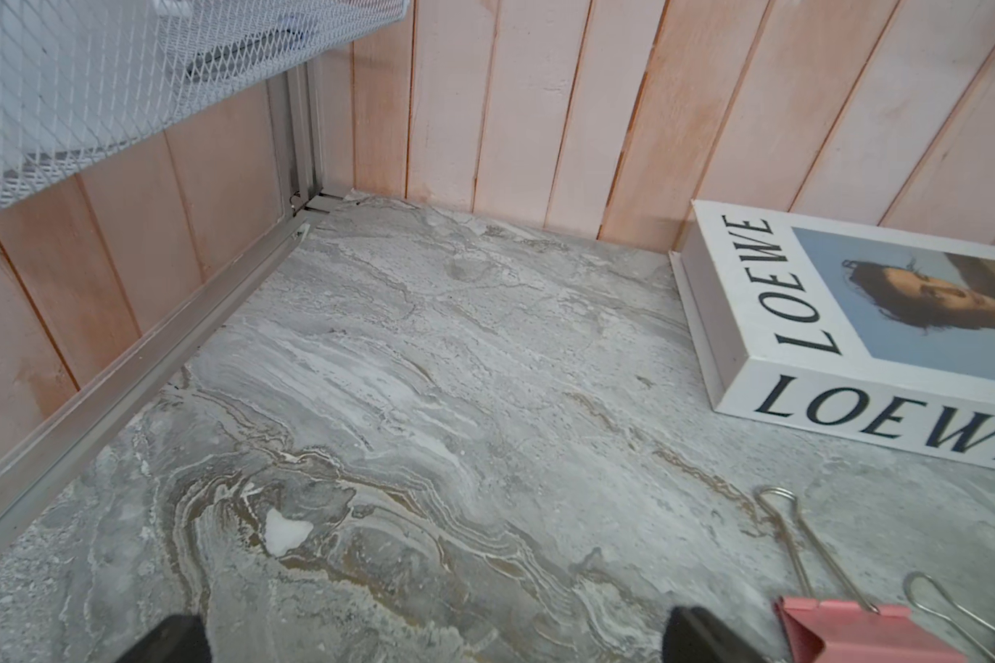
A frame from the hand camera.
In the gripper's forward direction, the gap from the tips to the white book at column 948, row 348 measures 17 centimetres.
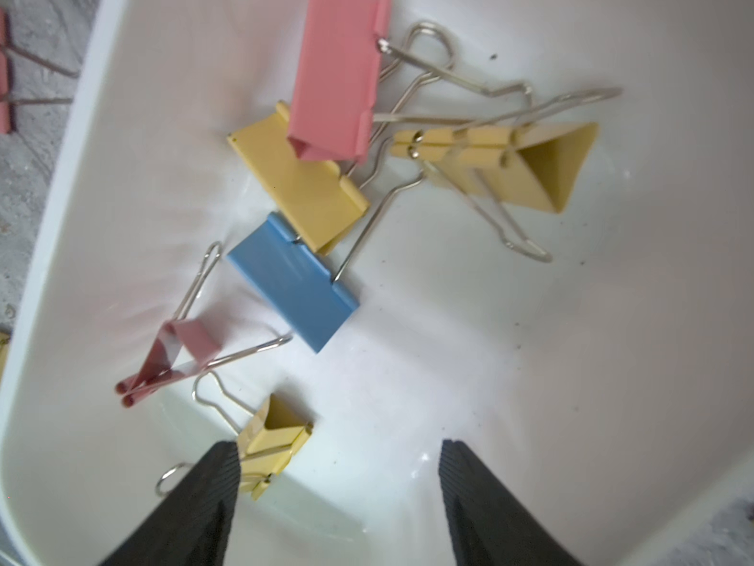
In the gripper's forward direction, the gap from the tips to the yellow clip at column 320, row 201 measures 5 centimetres.
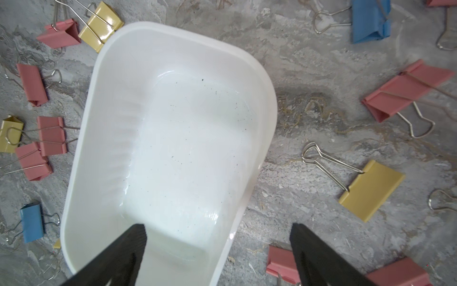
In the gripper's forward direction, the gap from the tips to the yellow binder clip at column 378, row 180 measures 6 centimetres.
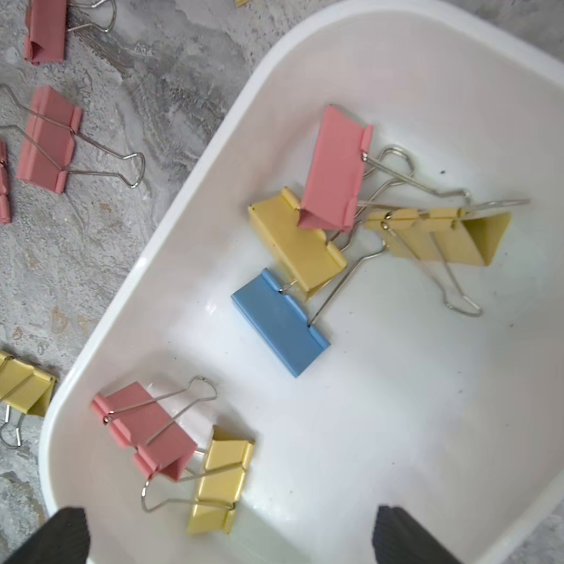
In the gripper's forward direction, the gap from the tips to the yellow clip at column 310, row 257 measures 11 centimetres.
